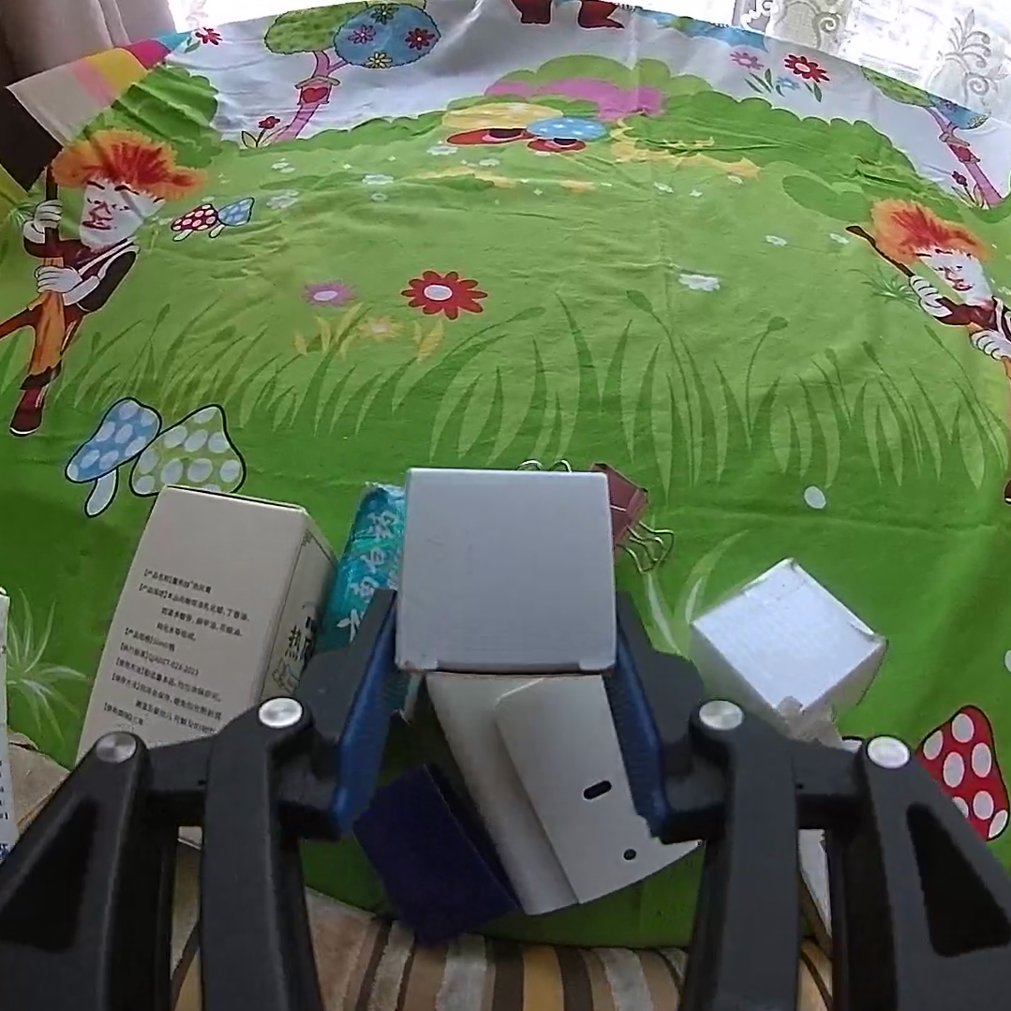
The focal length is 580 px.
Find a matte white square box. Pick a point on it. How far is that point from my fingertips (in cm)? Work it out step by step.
Where the fingertips would meet: pixel (509, 611), depth ≈ 12.9 cm
Matte white square box: pixel (507, 557), depth ≈ 10.5 cm
Forward = object depth - fingertip depth = 10.5 - 12.9 = -2.4 cm
Right of the fingertips ≈ -0.1 cm
Down from the fingertips ≈ -1.7 cm
Total distance = sqrt(forward^2 + right^2 + down^2) = sqrt((-2.4)^2 + (-0.1)^2 + (-1.7)^2) = 2.9 cm
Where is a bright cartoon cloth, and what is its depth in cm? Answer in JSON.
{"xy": [877, 337], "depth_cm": 25.1}
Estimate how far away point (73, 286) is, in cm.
29.2
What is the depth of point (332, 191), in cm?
32.7
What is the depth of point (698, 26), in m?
0.411
